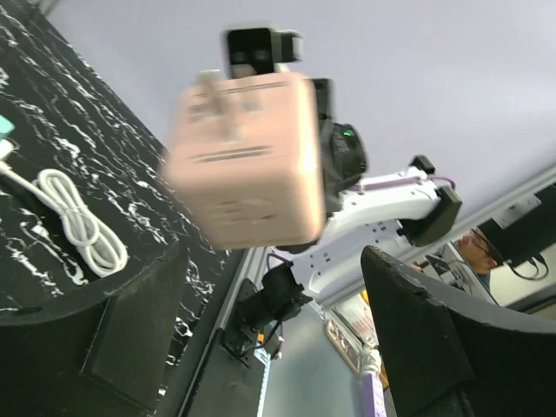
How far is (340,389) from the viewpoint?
2.616 feet

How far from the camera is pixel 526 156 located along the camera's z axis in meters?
0.79

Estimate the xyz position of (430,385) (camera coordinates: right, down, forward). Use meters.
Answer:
(0.038, 0.044, 0.085)

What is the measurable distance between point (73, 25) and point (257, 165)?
90.2cm

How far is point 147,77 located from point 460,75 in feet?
2.35

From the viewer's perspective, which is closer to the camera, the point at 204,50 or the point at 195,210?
the point at 195,210

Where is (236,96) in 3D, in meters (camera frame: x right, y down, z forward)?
(-0.018, -0.048, 0.141)

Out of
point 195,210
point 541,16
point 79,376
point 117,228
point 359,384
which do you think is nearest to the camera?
point 79,376

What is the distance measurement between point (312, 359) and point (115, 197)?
21.53 inches

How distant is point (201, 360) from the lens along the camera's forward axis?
0.52m

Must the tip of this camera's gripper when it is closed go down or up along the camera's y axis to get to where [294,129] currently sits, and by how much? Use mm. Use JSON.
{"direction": "up", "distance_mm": 51}

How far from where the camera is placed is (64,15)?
2.514 ft

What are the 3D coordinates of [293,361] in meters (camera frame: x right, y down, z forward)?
(0.029, 0.316, 0.709)

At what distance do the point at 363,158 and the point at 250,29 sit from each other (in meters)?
0.15

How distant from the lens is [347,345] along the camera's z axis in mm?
960

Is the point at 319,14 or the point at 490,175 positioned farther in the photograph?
the point at 490,175

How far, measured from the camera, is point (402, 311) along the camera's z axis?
10.3 centimetres

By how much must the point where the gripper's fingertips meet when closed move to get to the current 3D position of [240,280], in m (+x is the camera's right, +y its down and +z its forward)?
(-0.082, 0.128, 0.578)

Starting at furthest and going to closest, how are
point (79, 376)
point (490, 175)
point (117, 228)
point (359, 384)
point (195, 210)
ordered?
1. point (359, 384)
2. point (490, 175)
3. point (117, 228)
4. point (195, 210)
5. point (79, 376)

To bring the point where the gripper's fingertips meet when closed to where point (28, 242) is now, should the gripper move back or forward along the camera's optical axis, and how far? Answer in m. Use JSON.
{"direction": "forward", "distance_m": 0.254}

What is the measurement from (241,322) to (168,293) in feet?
1.74

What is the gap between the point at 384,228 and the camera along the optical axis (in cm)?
53.9

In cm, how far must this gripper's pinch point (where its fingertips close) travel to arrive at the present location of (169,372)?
40.0

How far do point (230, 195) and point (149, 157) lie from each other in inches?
26.30

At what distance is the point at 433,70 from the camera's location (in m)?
0.74

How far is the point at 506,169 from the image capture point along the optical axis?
0.81 meters

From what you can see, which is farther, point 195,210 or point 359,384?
point 359,384
